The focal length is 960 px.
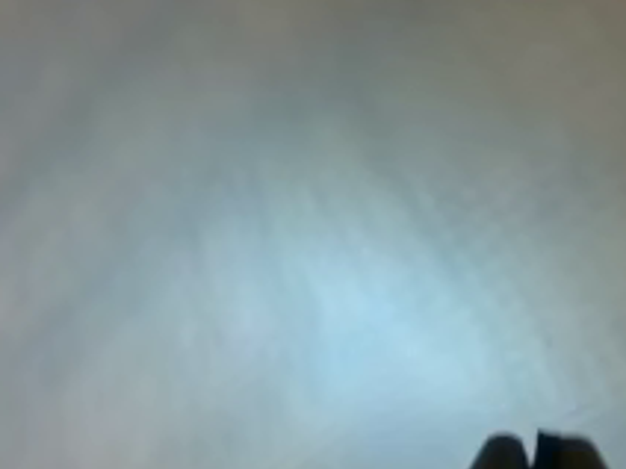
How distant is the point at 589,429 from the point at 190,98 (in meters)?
0.141

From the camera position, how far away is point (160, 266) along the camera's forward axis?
30.3 centimetres

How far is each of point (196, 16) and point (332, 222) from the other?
0.225ft

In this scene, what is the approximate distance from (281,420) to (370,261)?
2.40 inches

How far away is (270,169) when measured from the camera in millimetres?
267

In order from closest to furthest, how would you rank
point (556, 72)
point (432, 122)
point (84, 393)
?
1. point (556, 72)
2. point (432, 122)
3. point (84, 393)

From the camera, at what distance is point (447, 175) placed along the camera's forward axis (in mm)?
231

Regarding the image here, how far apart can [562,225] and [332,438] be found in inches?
3.84

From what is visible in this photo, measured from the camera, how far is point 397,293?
0.249 m

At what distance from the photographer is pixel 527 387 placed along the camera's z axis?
0.758 feet

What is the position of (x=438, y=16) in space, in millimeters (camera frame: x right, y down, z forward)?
(29, -51, 222)

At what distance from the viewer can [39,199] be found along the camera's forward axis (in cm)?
33.2

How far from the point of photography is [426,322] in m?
0.245

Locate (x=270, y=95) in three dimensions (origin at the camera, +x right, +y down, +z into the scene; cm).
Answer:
(-1.0, -3.7, 26.1)

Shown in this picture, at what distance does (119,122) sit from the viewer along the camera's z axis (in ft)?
0.983

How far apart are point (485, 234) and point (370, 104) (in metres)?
0.044

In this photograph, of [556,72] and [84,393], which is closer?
[556,72]

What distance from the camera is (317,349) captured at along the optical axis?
27.1 centimetres

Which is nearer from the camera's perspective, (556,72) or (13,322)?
(556,72)

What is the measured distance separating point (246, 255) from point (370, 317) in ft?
0.141

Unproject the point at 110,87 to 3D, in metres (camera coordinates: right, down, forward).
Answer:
(-0.057, -0.044, 0.299)

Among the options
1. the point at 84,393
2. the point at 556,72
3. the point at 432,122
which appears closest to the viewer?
the point at 556,72
